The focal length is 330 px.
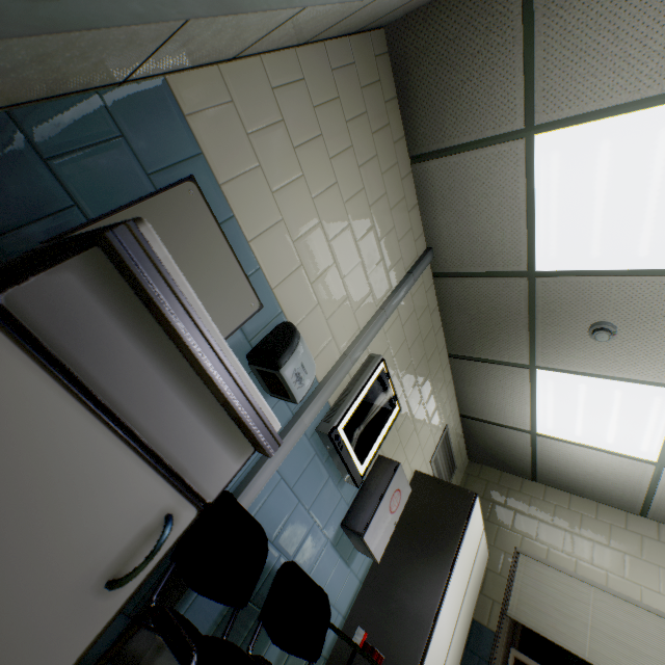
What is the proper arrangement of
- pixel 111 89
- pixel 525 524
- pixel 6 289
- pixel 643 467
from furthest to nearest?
pixel 525 524
pixel 643 467
pixel 111 89
pixel 6 289

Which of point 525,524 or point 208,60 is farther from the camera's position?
point 525,524

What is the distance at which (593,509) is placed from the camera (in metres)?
3.76

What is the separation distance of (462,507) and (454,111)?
9.75ft

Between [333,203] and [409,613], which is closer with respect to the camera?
[333,203]

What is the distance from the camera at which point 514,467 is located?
420cm

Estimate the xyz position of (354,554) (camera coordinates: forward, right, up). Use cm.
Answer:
(249, 17, -166)

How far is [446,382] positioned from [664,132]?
8.38 feet

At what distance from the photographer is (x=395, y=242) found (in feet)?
8.21

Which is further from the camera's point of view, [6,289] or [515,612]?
[515,612]

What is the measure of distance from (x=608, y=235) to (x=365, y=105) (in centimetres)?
177

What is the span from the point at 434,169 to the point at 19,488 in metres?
2.75

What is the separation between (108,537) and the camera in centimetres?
63

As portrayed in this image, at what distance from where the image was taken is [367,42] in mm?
2004

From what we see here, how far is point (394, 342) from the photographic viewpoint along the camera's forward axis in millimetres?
2643

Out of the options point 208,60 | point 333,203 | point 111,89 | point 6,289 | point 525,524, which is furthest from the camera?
point 525,524

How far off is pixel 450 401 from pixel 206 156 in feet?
11.4

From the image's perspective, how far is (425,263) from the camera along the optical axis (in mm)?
2828

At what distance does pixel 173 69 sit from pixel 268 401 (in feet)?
4.52

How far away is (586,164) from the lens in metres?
2.00

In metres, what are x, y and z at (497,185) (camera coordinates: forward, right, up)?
(2.33, 1.15, 1.03)

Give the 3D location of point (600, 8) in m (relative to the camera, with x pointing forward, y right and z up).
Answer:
(1.61, 1.30, 1.57)

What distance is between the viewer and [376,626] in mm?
2334
